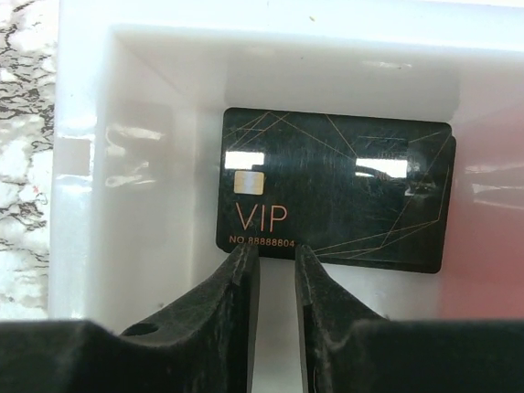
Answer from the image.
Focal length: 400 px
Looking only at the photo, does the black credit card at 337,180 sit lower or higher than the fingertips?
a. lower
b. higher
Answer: b
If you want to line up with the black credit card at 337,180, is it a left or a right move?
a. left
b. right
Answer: b
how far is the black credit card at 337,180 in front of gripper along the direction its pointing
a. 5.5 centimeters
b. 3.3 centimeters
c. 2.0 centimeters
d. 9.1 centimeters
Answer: c
